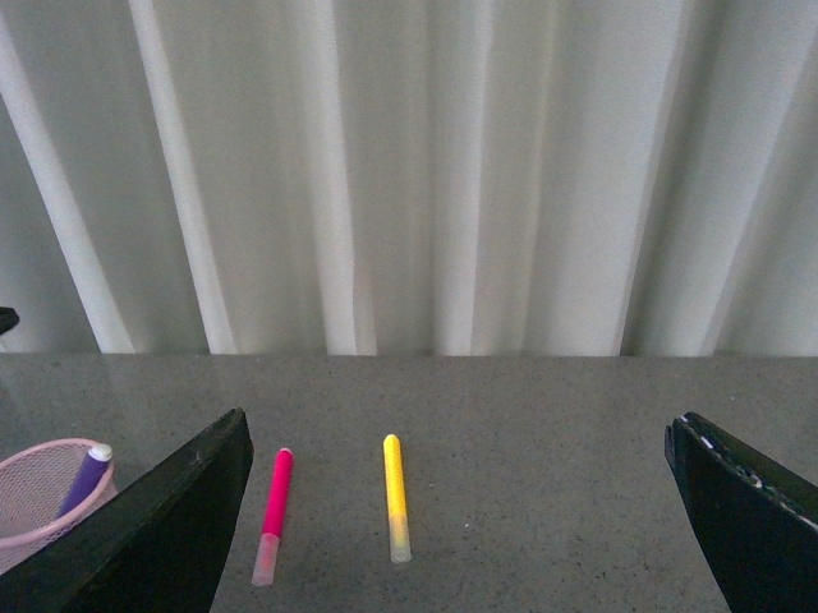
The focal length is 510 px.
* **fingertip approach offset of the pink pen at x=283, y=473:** 25.1 cm
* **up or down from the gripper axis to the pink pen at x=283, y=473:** down
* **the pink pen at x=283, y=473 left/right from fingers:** left by 12.4 cm
